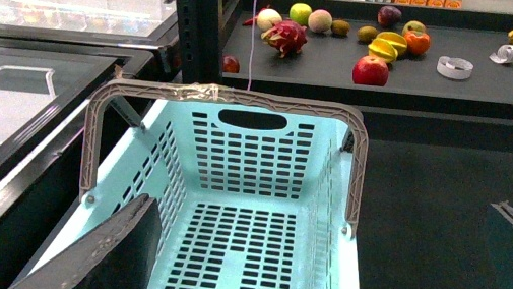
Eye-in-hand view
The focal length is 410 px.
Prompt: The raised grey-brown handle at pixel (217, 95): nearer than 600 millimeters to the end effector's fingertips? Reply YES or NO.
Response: YES.

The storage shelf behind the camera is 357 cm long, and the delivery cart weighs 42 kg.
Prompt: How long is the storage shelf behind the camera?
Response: 357 cm

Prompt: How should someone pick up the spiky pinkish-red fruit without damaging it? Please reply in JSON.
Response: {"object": "spiky pinkish-red fruit", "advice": "Grip it gently around the middle of its body, avoid pulling on the pointed scales, and lift it straight up without squeezing hard."}

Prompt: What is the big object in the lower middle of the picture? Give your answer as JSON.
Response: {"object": "shopping basket", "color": "pale mint green", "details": "plastic with slotted sides and a grey-brown handle"}

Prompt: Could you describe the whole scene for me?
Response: An empty, pale green plastic basket with a raised grey-brown handle sits in front of a dark surface. Behind it, an assortment of fruit-like and vegetable-like items in red, yellow, orange and green is spread out on a dark counter. Dark gripper parts show at the lower edges of the view.

